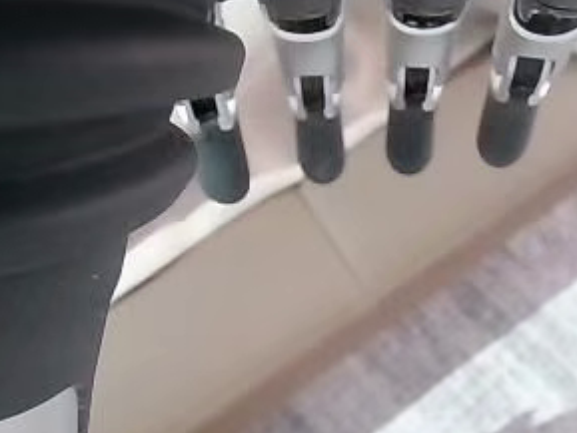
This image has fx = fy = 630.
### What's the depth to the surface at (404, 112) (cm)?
About 18.5 cm.

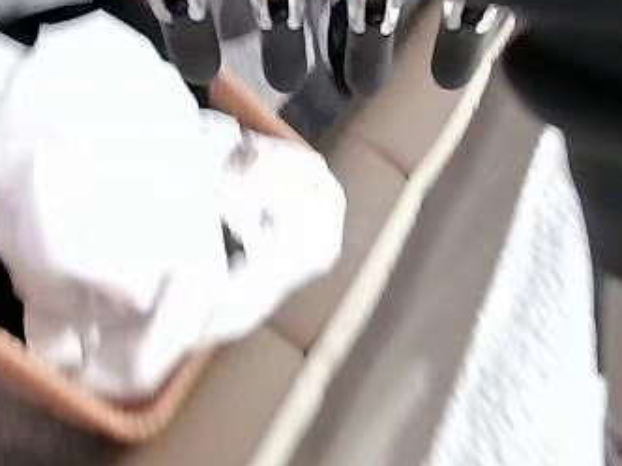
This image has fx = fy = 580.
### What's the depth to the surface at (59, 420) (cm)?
About 56.3 cm.

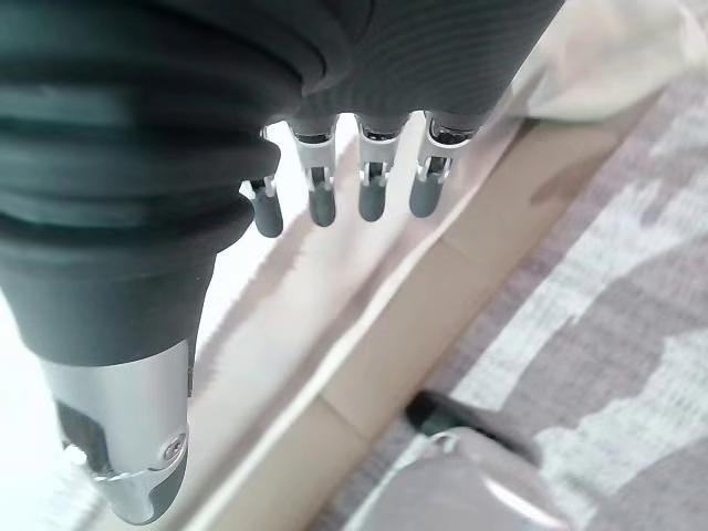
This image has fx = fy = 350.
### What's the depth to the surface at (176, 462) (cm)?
About 7.5 cm.

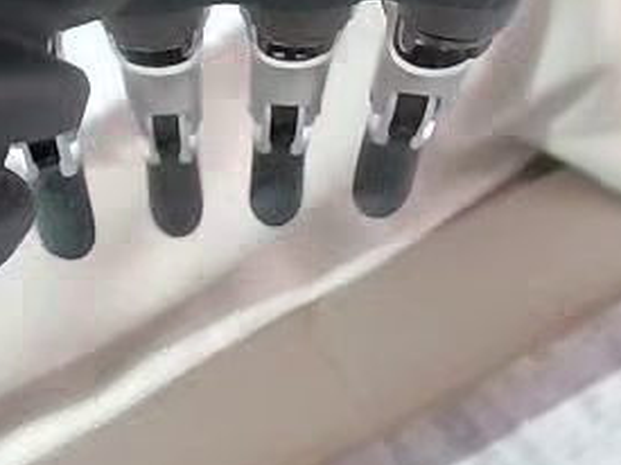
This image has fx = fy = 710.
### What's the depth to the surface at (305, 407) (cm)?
About 37.0 cm.

